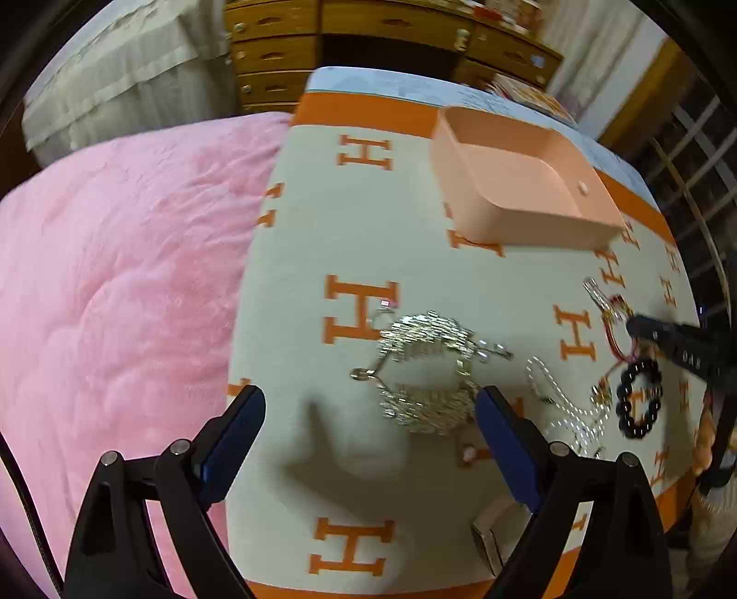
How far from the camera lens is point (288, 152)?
214mm

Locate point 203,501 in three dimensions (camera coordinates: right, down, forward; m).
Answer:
(-0.046, 0.053, 0.057)

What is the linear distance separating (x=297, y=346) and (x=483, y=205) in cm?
14.7

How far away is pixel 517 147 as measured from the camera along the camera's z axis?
9.44 inches

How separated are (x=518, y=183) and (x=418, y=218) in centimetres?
12.9

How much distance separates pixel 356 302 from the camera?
0.577 feet

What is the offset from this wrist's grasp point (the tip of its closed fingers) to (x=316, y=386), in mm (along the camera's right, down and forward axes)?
(-29, 7, 27)

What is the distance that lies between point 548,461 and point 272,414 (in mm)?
139

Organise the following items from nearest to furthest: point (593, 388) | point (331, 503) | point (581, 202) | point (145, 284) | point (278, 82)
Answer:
point (331, 503)
point (593, 388)
point (581, 202)
point (145, 284)
point (278, 82)

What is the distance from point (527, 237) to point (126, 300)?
46.9 cm

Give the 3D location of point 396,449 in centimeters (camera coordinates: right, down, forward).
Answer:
(1.7, 7.9, 14.9)

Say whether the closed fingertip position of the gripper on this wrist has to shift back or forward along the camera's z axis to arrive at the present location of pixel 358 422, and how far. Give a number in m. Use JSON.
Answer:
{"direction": "forward", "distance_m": 0.022}

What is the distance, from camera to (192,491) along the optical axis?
0.05 meters

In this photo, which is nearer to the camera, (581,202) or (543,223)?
(543,223)

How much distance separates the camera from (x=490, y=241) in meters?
0.20

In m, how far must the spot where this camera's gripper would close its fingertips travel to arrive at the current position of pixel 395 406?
0.04

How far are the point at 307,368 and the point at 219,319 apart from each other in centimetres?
19.7

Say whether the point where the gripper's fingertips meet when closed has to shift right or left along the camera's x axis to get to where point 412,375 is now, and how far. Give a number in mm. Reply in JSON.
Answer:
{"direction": "right", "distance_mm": 27}

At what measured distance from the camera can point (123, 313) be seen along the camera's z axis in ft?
0.92

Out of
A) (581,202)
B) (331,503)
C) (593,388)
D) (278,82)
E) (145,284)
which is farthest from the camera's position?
(278,82)

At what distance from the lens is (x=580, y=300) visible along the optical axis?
0.642 feet

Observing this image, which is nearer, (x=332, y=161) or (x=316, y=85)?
(x=332, y=161)

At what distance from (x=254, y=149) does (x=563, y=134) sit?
50.4 centimetres

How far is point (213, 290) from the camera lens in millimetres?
308

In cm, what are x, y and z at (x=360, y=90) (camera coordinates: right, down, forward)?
(-0.8, -26.8, 26.5)

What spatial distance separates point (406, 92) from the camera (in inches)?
10.77

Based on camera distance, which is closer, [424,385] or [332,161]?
[424,385]
